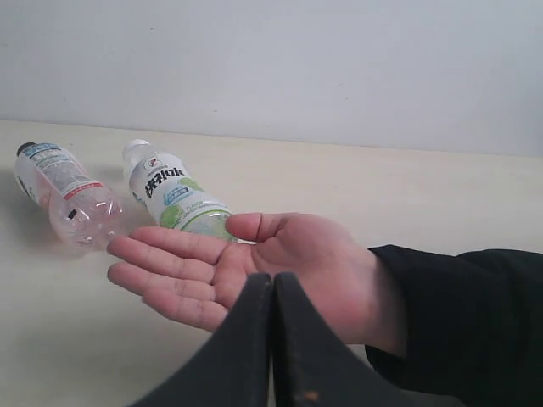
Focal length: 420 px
**Question:** Depth order question: does the spot at pixel x=200, y=213 come after the spot at pixel x=153, y=116 going away from the camera? Write 1 for yes and 0 for no.
**Answer:** 0

**Question:** Out of the spot at pixel x=31, y=19 and the dark sleeve @ x=458, y=313, which one is the farther away?
**Answer:** the spot at pixel x=31, y=19

**Question:** What's the camera depth reading for the spot at pixel x=372, y=125?
**Answer:** roughly 26.0 inches

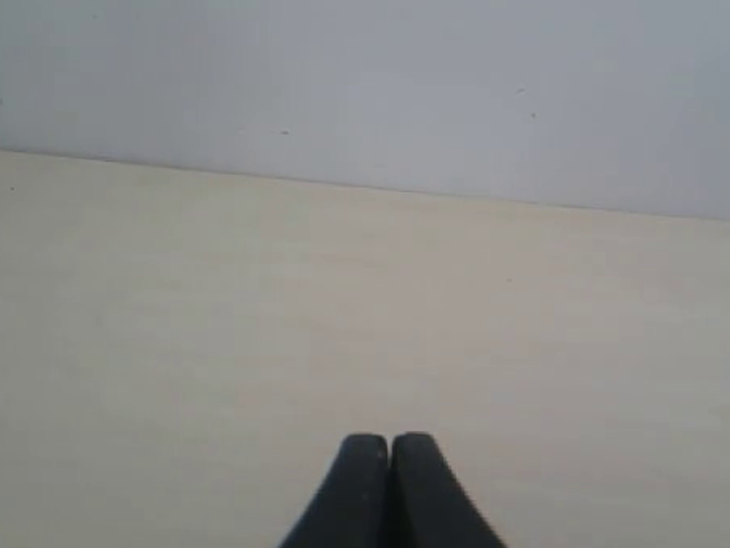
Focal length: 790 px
**Question:** Depth order question: does the table @ x=117, y=319 come after the spot at pixel x=12, y=2 going away from the camera? Write 1 for yes and 0 for no.
**Answer:** 0

**Question:** Out of the spot at pixel x=296, y=346 and the spot at pixel x=8, y=117, which one is the farther away?
**Answer:** the spot at pixel x=8, y=117

**Question:** What's the camera depth reading for the spot at pixel x=519, y=122?
**Answer:** roughly 25.2 inches

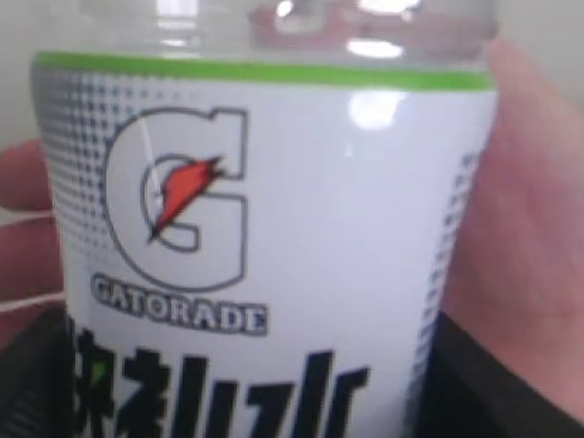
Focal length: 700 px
**Question:** Depth order question: does the palm @ x=559, y=267 come after the green-lime label @ x=255, y=281 going away from the camera? Write 1 for yes and 0 for no.
**Answer:** 1

**Question:** Out of the spot at pixel x=549, y=54 and the spot at pixel x=175, y=359, which one is the farther away?
**Answer:** the spot at pixel x=549, y=54

**Question:** What's the camera depth reading for the spot at pixel x=318, y=124?
**Answer:** roughly 3.0 inches

